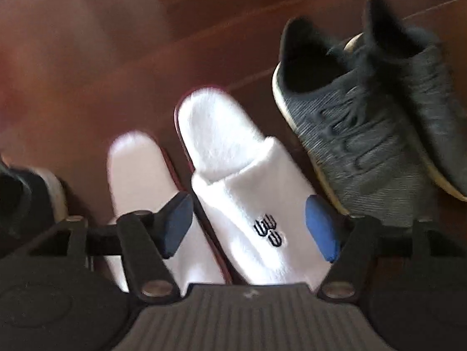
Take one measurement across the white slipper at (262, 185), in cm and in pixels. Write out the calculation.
Actual span ≈ 9.2 cm
Endpoints: (206, 213), (298, 169)
Span in the image = √((298 − 206)² + (213 − 169)²) = 102 px
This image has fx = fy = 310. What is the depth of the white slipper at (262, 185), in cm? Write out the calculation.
Depth = focal length × actual span ÷ span in the image = 310 × 9.2 ÷ 102 = 28.0 cm
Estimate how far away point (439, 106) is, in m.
0.22
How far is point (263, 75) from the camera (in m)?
0.38
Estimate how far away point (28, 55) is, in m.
0.48
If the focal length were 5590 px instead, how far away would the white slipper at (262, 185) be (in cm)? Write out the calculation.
Depth = focal length × actual span ÷ span in the image = 5590 × 9.2 ÷ 102 = 504.2 cm
